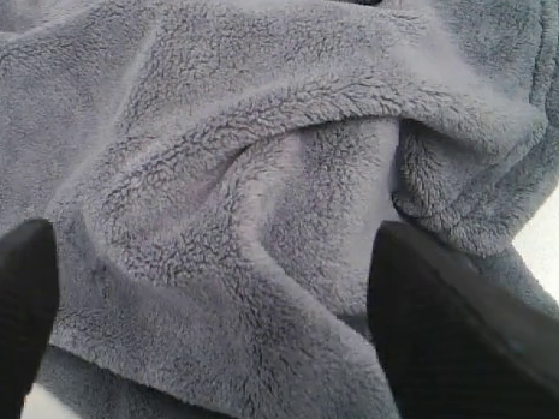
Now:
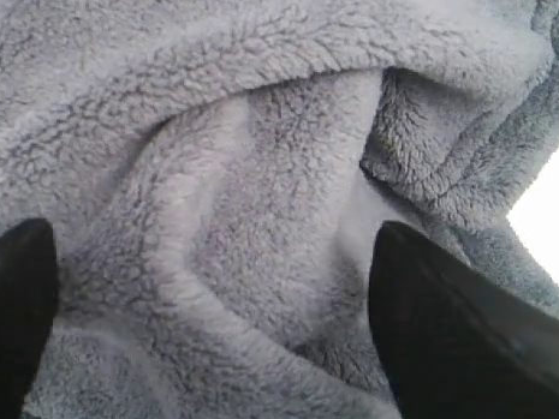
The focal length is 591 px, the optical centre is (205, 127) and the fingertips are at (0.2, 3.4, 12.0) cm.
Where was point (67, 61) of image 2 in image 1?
[181, 111]
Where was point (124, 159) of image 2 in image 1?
[216, 176]
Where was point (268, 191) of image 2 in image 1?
[313, 198]
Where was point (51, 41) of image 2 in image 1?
[170, 99]
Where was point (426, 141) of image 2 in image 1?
[441, 182]
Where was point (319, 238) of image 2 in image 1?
[349, 232]
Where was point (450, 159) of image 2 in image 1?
[461, 197]
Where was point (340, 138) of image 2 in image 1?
[364, 163]
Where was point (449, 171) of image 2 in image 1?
[460, 206]
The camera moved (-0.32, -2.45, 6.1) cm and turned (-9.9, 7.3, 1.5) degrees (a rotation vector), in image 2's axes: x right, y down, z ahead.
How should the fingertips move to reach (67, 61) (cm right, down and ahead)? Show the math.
In image 1: (181, 111)
Lens distortion: small
Without the rotation = (181, 111) rotated by (9.9, -7.3, -1.5) degrees = (102, 8)
Parallax in y = 8 − 61 = -53 px
Pixels from centre = 8 − 127 = -119 px
Depth = (focal length × move down − pixels from centre × move ahead) ÷ parallax = (591 × (-2.45) − (-119) × 6.1) ÷ (-53) = (-1447.95 − (-725.9)) ÷ (-53) = -722.05 ÷ (-53) = 13.6 cm
Right of the camera = (x − centre x) × depth ÷ focal length = (67 − 205) × 13.6 ÷ 591 = -3.2 cm
Down from the camera = (y − centre y) × depth ÷ focal length = (61 − 127) × 13.6 ÷ 591 = -1.5 cm
From the fingertips = (right, down, depth) − fingertips = (-3.2, -1.5, 13.6) − (0.2, 3.4, 12.0) = (-3.4, -4.9, 1.6) cm
Between the fingers? no
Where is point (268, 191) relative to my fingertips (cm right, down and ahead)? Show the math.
In image 1: (313, 198)
Lens distortion: small
Without the rotation = (313, 198) rotated by (9.9, -7.3, -1.5) degrees = (236, 93)
Parallax in y = 93 − 191 = -98 px
Pixels from centre = 93 − 127 = -34 px
Depth = (focal length × move down − pixels from centre × move ahead) ÷ parallax = (591 × (-2.45) − (-34) × 6.1) ÷ (-98) = (-1447.95 − (-207.4)) ÷ (-98) = -1240.55 ÷ (-98) = 12.7 cm
Right of the camera = (x − centre x) × depth ÷ focal length = (268 − 205) × 12.7 ÷ 591 = 1.4 cm
Down from the camera = (y − centre y) × depth ÷ focal length = (191 − 127) × 12.7 ÷ 591 = 1.4 cm
From the fingertips = (right, down, depth) − fingertips = (1.4, 1.4, 12.7) − (0.2, 3.4, 12.0) = (1.2, -2.0, 0.7) cm
Between the fingers? maybe
